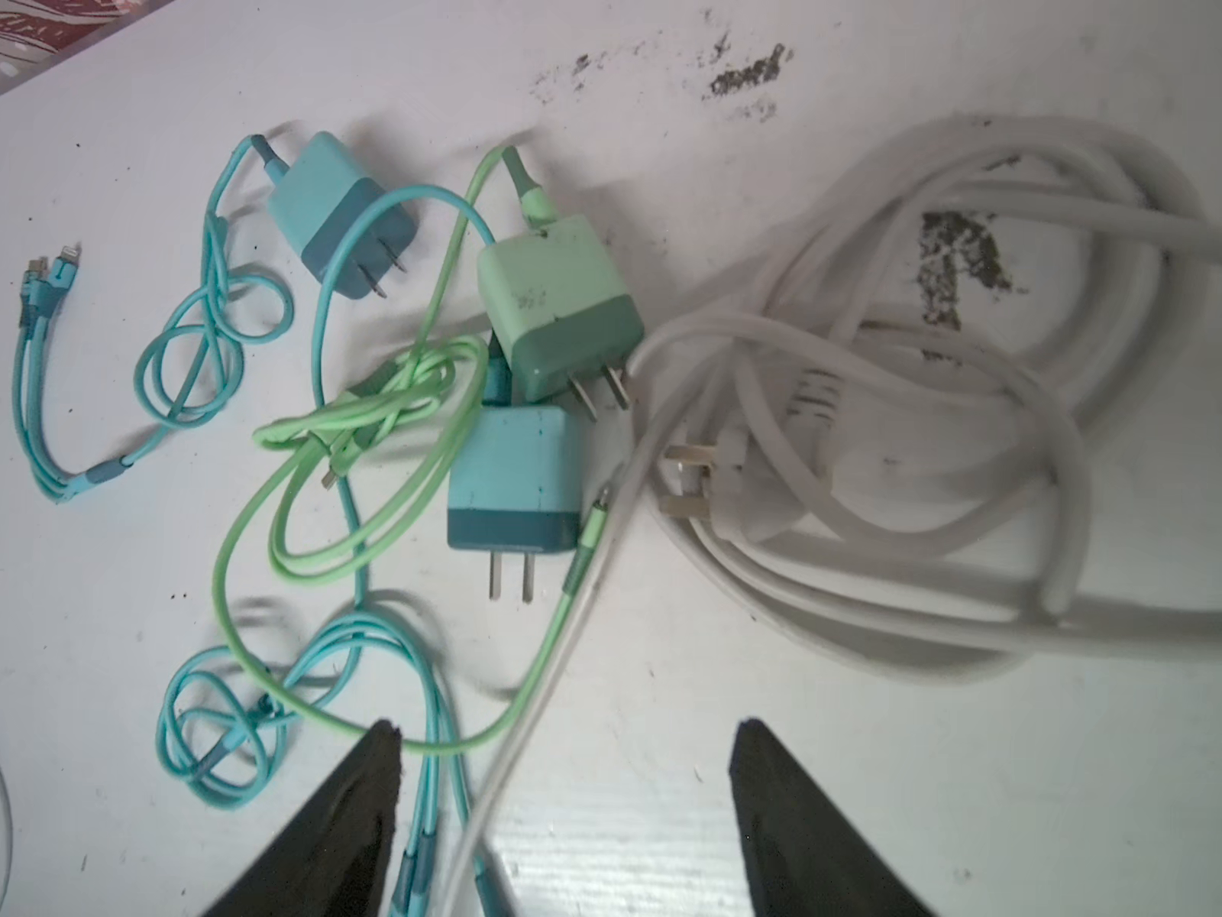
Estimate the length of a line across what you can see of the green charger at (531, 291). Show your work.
Real size ≈ 4.2 cm
Opposite edges: (486, 309), (613, 261)
Apparent size = √((613 − 486)² + (309 − 261)²) = 136 px
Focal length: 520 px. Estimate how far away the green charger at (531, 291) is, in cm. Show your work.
Distance from the camera = focal length × real size ÷ apparent size = 520 × 4.2 ÷ 136 = 16.1 cm
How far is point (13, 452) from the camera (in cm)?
29.5
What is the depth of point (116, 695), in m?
0.25
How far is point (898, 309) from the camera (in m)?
0.16
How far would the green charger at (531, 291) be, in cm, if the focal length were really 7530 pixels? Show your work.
Distance from the camera = focal length × real size ÷ apparent size = 7530 × 4.2 ÷ 136 = 232.5 cm
